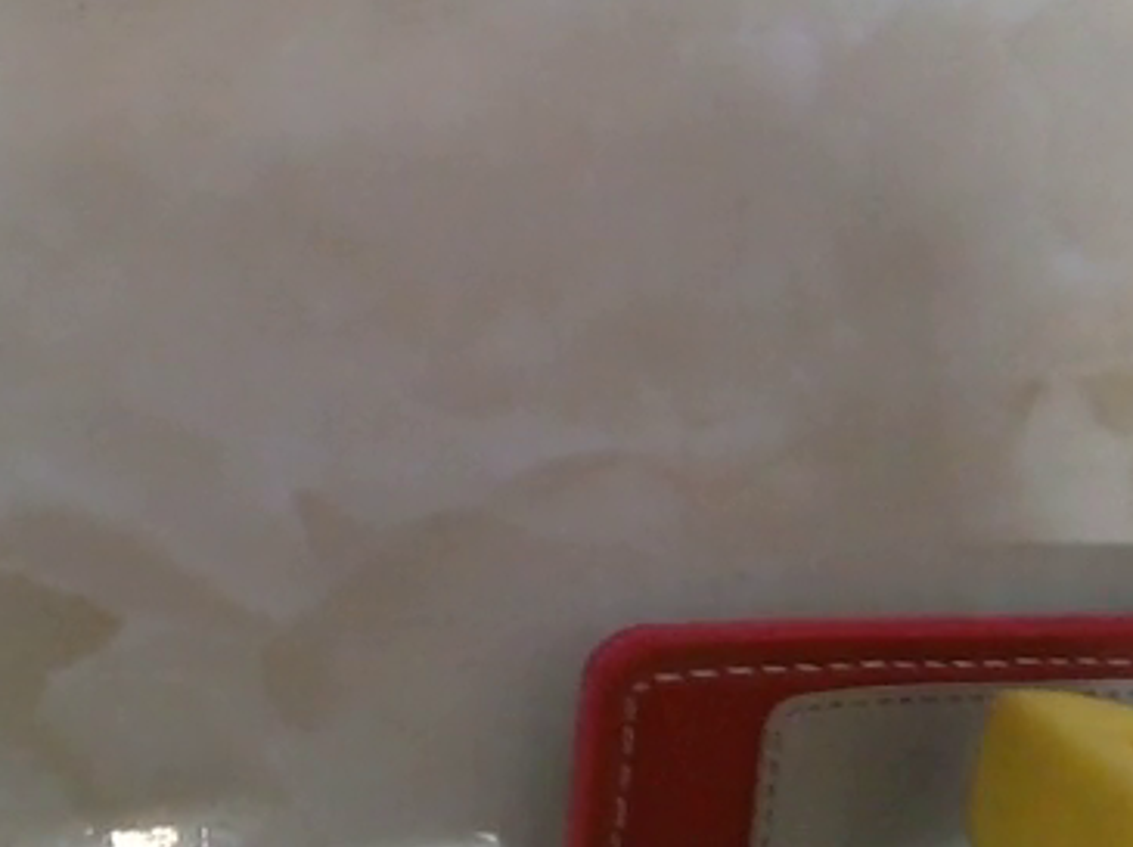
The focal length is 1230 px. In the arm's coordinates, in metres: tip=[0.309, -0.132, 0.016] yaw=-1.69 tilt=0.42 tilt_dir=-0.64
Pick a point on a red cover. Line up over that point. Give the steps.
Red cover: at (681, 699)
Where the gripper would land: (410, 709)
Offset right in the image ≈ 0.022 m
Offset up in the image ≈ 0.001 m
Image right, in the arm's axes = (cos(yaw), sin(yaw)) = (cos(-1.69), sin(-1.69)) = (-0.119, -0.993)
Image up, in the arm's axes = (-sin(yaw), cos(yaw)) = (0.993, -0.119)
Move = offset right × image right + offset up × image up = 0.022 × (-0.119, -0.993) + 0.001 × (0.993, -0.119) = (-0.002, -0.022) m
New position = tip + move = (0.309, -0.132) + (-0.002, -0.022) = (0.307, -0.154) m
Distance to move = √((-0.002)² + (-0.022)²) = 0.022 m
Already lined up (within 0.02 m)? 0.022 ≥ 0.02, so no
